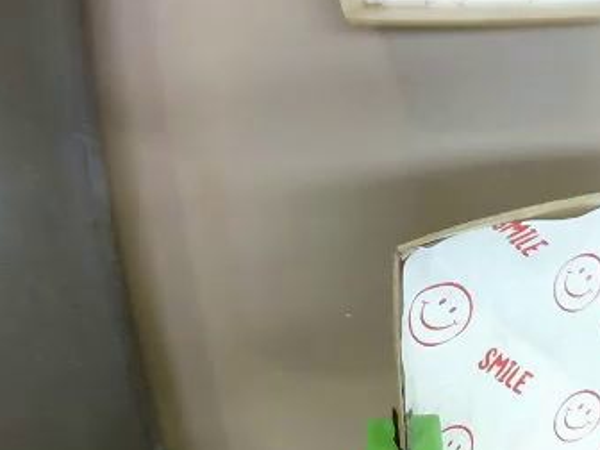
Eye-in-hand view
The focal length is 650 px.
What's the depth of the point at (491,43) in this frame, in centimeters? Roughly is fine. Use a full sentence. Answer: The range from the camera to the point at (491,43) is 22 cm.
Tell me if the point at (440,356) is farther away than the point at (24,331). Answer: no
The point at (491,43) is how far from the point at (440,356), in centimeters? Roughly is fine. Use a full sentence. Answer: The direct distance between the point at (440,356) and the point at (491,43) works out to 13 cm.
